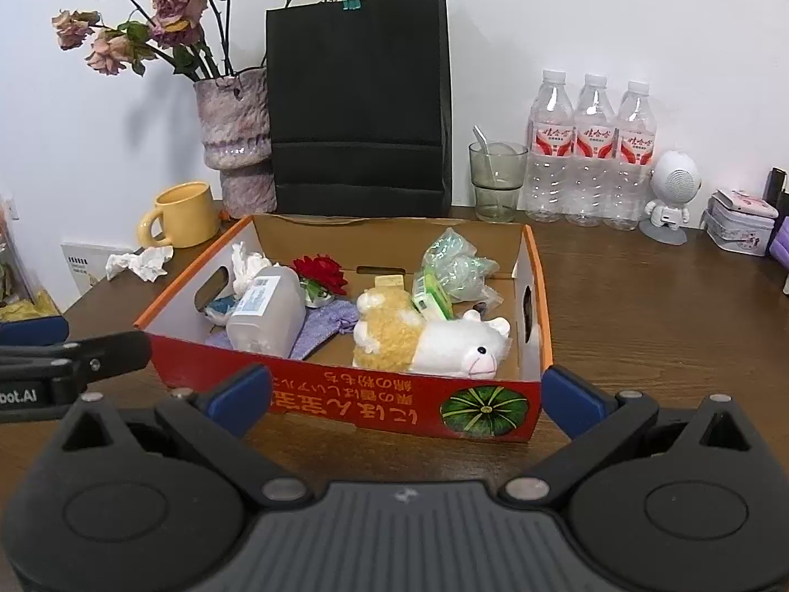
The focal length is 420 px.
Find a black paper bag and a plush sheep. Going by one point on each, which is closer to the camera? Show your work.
Black paper bag: at (358, 82), depth ≈ 50.2 cm
Plush sheep: at (393, 336), depth ≈ 30.7 cm
Comparison: 30.7 < 50.2
Answer: plush sheep
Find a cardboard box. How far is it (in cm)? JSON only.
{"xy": [324, 387], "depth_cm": 27.5}
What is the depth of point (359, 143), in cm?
54.3
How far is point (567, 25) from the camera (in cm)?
49.2
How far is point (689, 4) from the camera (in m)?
0.416
